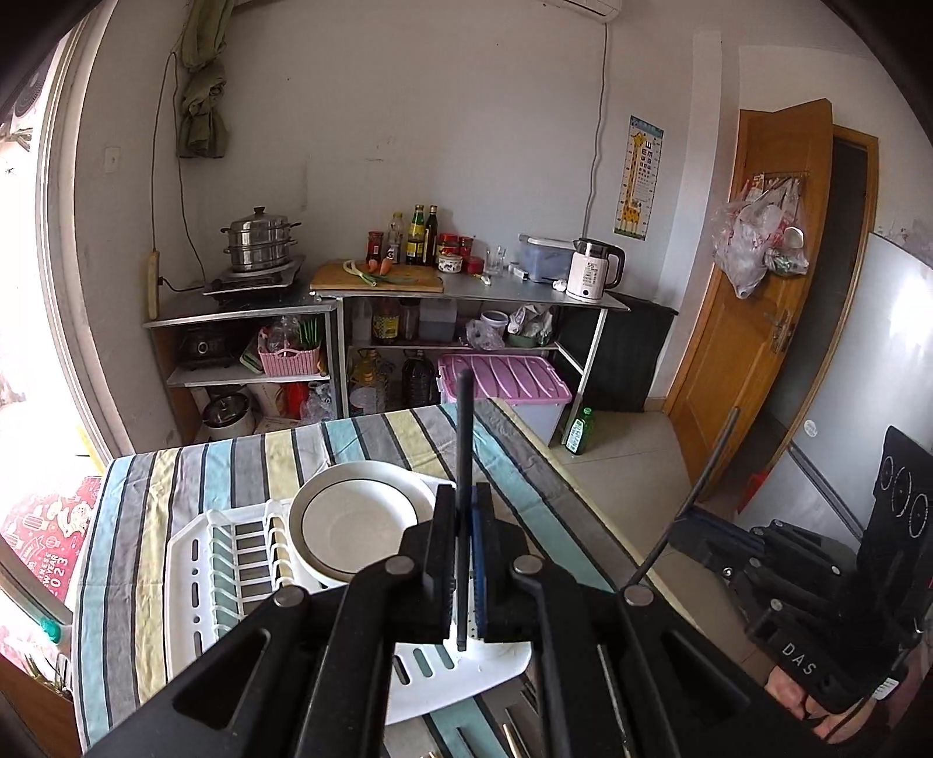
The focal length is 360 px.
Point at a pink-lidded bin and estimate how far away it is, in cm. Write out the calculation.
Pixel: (526, 382)
Opposite edges: (439, 358), (563, 408)
Apparent size = √((563 - 439)² + (408 - 358)²) = 134 px
Physical size ≈ 58.0 cm
Distance from the camera = focal length × physical size / apparent size = 360 × 58.0 / 134 = 155.8 cm
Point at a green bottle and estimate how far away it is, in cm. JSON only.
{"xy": [581, 427], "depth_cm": 156.7}
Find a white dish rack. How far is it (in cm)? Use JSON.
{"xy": [228, 559], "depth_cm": 31.9}
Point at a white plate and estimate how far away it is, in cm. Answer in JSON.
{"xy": [348, 516], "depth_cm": 35.1}
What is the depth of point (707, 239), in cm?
145.2
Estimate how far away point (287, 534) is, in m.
0.36
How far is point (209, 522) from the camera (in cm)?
33.9
